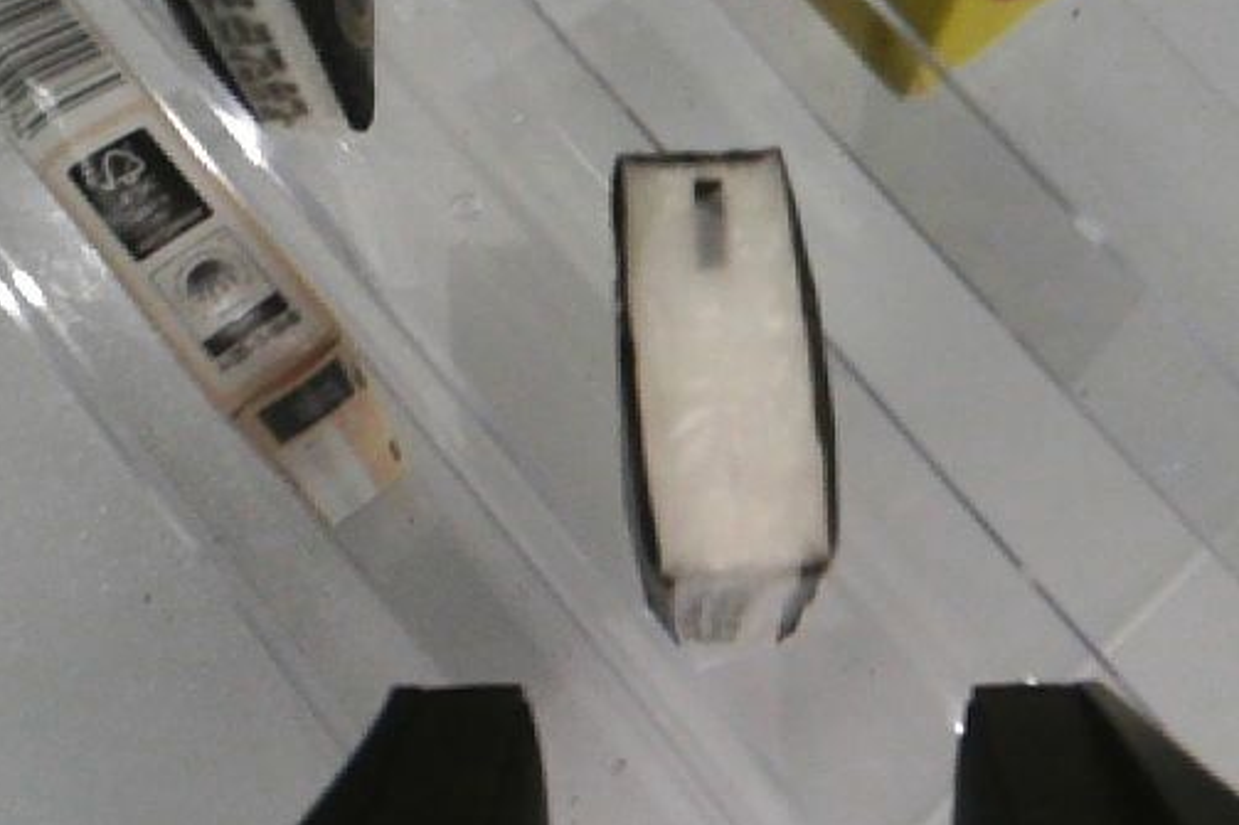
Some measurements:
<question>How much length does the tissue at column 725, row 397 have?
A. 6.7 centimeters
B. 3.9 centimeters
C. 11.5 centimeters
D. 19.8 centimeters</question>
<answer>A</answer>
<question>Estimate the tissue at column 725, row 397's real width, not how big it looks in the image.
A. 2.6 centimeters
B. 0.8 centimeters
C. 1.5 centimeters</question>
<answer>A</answer>
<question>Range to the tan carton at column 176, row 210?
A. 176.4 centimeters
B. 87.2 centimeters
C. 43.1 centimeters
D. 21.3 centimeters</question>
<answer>D</answer>
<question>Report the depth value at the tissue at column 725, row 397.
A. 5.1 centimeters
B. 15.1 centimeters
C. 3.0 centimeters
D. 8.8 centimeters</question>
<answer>B</answer>
